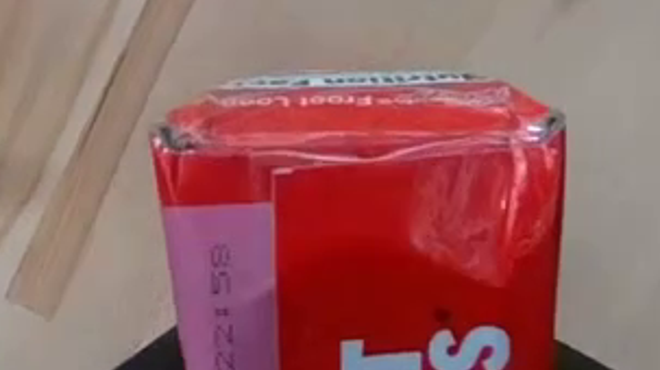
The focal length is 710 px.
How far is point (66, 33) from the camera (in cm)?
20.4
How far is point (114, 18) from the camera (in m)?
0.20
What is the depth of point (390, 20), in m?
0.21
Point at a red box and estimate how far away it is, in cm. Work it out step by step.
Pixel: (362, 186)
Opposite edges: (181, 336), (552, 336)
Apparent span = 552 - 181 = 371 px
Real span ≈ 3.7 cm
Distance from the camera = focal length · real span / apparent span = 710 · 3.7 / 371 = 7.1 cm
